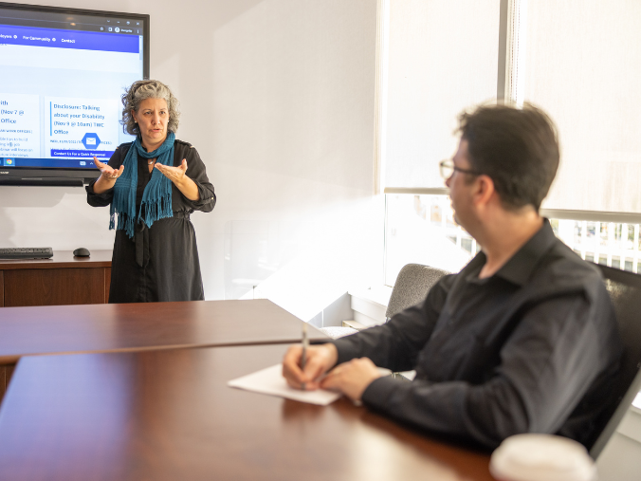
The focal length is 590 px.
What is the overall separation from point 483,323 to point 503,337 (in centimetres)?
6

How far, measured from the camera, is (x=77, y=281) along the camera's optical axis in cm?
324

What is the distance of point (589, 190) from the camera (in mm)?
2373

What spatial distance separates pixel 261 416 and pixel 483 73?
245 centimetres

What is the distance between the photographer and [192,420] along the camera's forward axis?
1.06 m

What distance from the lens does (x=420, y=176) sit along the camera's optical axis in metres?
3.71

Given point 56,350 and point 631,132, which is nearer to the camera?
point 56,350

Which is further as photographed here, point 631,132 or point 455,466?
point 631,132

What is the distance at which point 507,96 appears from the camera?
2802mm

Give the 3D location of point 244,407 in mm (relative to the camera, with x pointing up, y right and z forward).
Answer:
(-320, -146, 1129)

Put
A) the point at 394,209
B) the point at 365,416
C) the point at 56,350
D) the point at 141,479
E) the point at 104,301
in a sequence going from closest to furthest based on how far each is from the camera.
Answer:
the point at 141,479 < the point at 365,416 < the point at 56,350 < the point at 104,301 < the point at 394,209

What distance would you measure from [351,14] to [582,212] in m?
2.49

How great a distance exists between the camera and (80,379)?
4.27ft

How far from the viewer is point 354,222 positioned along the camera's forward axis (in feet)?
14.2

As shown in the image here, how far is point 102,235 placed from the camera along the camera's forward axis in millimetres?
3783

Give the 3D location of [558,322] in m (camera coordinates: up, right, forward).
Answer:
(-0.13, 0.38, 0.94)

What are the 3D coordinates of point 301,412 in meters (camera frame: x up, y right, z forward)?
(-0.32, -0.04, 1.10)

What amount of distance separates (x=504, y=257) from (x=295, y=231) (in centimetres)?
312

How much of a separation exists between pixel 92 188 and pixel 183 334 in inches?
52.8

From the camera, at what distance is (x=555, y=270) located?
102 centimetres

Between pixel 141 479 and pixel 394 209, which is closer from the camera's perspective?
pixel 141 479

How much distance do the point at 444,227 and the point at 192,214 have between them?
5.46 feet

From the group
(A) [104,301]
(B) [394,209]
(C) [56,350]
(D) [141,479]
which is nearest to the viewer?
(D) [141,479]
